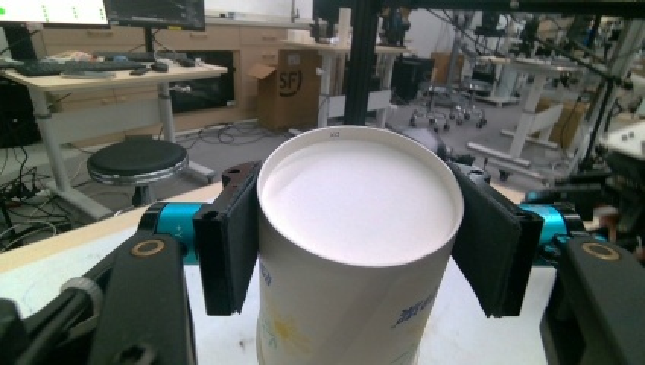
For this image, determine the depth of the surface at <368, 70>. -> 1474 millimeters
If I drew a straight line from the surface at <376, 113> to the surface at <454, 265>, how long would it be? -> 2776 millimeters
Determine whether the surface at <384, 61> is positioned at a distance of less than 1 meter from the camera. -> no
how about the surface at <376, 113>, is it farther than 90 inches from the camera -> yes
